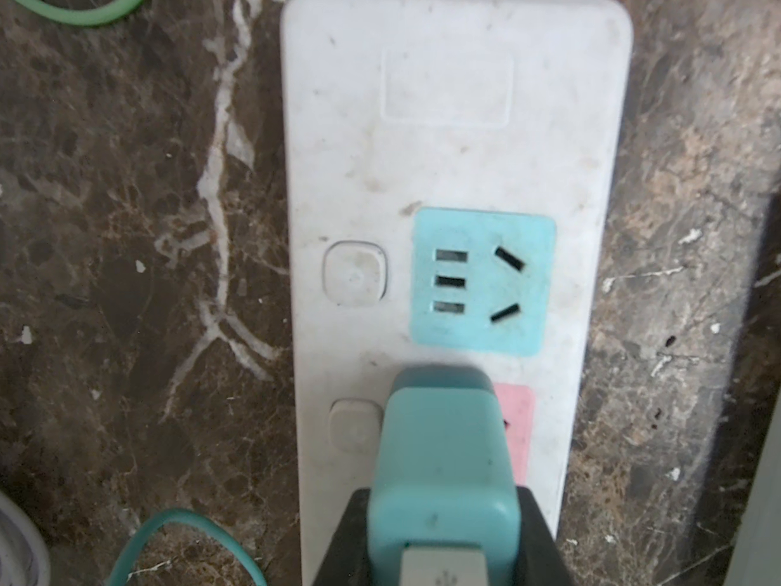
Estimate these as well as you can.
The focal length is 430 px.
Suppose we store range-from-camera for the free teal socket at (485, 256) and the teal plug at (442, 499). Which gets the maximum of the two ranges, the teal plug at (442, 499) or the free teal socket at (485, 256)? the free teal socket
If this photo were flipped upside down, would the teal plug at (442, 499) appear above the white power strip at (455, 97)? yes
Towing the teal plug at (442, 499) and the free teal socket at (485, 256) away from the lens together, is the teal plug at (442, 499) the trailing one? yes
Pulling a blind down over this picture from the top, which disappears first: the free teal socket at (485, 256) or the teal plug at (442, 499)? the free teal socket
